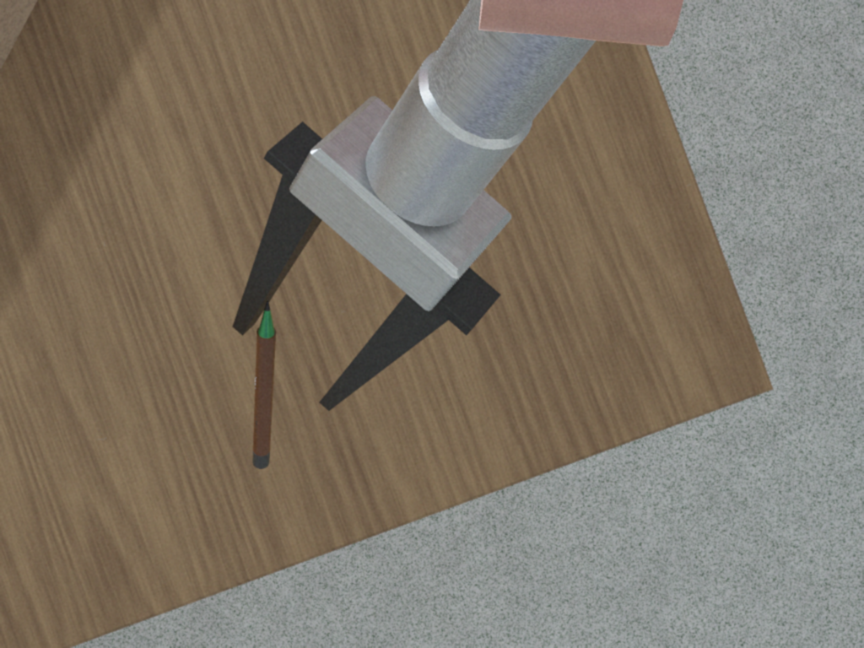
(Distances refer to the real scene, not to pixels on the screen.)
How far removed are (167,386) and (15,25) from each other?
0.230 meters

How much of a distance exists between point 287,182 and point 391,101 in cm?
25.7

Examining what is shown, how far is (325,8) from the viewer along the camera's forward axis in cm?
74.3

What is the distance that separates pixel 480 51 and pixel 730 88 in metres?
1.263

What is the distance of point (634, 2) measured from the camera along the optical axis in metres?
0.356

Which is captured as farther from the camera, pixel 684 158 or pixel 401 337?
pixel 684 158

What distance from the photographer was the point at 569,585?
1571 millimetres

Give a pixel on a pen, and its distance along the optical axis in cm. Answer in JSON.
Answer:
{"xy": [263, 390], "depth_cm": 61.9}

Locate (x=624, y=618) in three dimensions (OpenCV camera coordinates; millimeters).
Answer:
(244, 373, 1571)

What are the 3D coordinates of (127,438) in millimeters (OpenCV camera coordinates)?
(-181, 68, 739)

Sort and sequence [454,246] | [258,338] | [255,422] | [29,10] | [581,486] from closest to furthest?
[454,246] < [258,338] < [255,422] < [29,10] < [581,486]

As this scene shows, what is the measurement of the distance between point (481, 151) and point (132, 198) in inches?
14.75

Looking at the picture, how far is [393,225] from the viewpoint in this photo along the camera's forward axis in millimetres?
462

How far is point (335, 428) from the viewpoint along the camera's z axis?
73.9 centimetres

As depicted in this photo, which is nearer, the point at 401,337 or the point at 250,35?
the point at 401,337

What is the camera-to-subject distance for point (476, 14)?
1.278ft

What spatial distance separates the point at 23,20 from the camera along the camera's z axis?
73.8 cm

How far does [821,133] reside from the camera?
158.1cm
